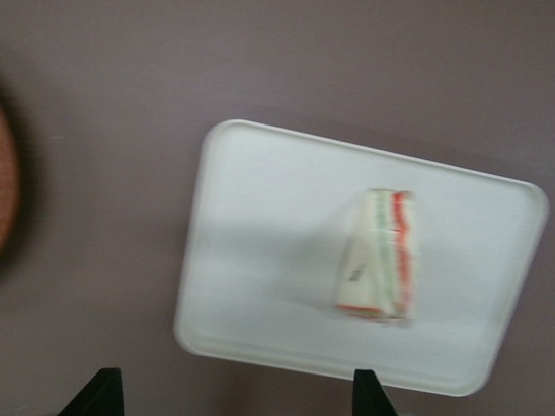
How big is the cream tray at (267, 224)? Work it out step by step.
Actual size ≈ 38.7 cm
Opposite edges: (188, 231), (517, 297)
Apparent size = √((517 - 188)² + (297 - 231)²) = 336 px
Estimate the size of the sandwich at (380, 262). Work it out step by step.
Actual size ≈ 14.5 cm
Opposite edges: (369, 316), (397, 191)
Apparent size = √((397 - 369)² + (316 - 191)²) = 128 px
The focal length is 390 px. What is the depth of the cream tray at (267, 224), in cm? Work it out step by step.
Depth = focal length × actual size / apparent size = 390 × 38.7 / 336 = 44.9 cm
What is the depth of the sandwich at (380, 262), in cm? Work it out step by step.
Depth = focal length × actual size / apparent size = 390 × 14.5 / 128 = 44.2 cm
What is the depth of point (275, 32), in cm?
38.8
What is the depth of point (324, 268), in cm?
44.2
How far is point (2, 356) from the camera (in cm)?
45.7
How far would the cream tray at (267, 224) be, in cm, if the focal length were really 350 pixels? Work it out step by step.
Depth = focal length × actual size / apparent size = 350 × 38.7 / 336 = 40.3 cm
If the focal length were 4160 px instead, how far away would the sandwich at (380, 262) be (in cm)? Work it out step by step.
Depth = focal length × actual size / apparent size = 4160 × 14.5 / 128 = 471.2 cm
